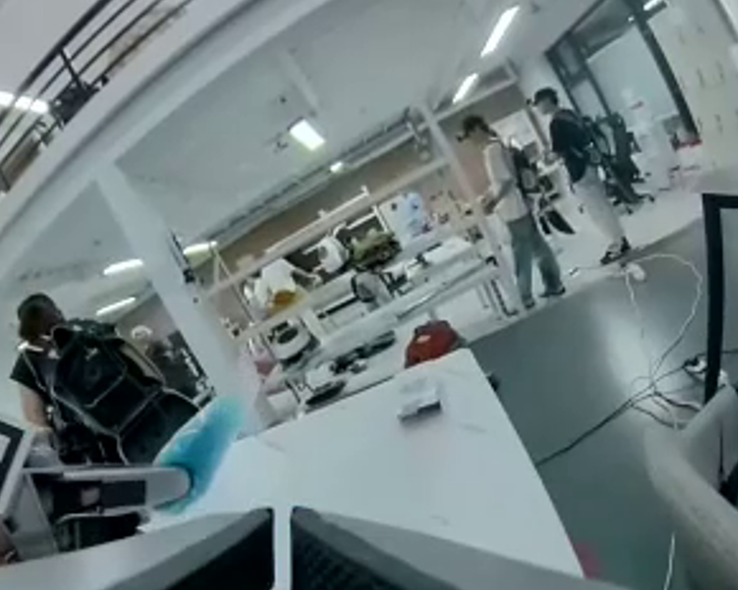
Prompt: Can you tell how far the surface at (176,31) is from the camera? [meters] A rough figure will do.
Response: The depth is 2.07 m.

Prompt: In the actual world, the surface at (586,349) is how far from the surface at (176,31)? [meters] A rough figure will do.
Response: 3.04 m

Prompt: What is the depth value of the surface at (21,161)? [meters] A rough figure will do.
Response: 2.62 m from the camera.

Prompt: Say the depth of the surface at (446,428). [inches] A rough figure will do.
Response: 19 in or so.

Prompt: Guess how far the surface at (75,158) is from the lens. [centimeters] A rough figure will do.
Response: Close to 232 cm.

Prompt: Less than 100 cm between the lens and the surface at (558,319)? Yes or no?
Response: no

